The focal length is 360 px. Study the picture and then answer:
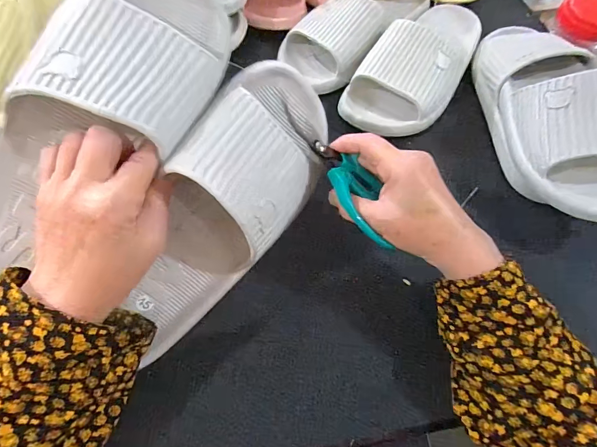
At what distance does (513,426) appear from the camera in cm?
26.4

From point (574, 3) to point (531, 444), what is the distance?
628 millimetres

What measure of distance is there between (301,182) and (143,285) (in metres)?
0.152

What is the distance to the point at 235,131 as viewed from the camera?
10.30 inches

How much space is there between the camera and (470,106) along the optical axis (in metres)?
0.461

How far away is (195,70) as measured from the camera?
25.2cm

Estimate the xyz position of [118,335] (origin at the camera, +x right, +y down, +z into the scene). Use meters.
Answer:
(-0.139, 0.086, 0.277)

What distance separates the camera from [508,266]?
274mm

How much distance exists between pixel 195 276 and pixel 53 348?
10.9 cm

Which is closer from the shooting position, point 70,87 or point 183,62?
point 70,87

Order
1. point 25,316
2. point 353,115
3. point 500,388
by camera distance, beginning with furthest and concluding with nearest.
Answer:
1. point 353,115
2. point 500,388
3. point 25,316

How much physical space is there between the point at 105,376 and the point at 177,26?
0.253m

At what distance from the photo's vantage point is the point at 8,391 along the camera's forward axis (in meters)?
0.210

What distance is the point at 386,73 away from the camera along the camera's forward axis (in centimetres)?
43.0

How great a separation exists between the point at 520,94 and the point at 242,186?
1.095 feet

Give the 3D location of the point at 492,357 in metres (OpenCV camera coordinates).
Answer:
(0.140, 0.097, 0.270)

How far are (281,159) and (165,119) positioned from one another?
0.090 meters

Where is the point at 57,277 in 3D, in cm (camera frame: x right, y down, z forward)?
(-14.5, 3.2, 21.5)

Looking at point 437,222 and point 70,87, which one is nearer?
point 70,87

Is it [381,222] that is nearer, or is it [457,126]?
[381,222]

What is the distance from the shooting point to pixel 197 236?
311 millimetres

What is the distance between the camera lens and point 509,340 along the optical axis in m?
0.265

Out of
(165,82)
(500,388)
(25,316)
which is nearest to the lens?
(25,316)
